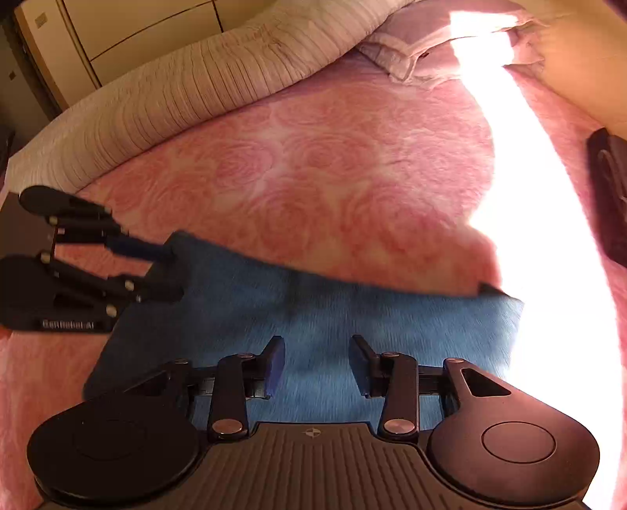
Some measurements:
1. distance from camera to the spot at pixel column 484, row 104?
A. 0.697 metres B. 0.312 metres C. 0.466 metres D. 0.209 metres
B
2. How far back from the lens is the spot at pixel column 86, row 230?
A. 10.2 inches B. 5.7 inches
B
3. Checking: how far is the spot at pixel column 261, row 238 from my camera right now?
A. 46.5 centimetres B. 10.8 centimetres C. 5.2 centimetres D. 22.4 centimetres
D
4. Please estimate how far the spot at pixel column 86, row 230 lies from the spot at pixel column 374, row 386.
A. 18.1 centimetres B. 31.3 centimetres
A
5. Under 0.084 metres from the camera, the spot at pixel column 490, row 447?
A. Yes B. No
A
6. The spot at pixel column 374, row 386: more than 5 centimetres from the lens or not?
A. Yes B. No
A
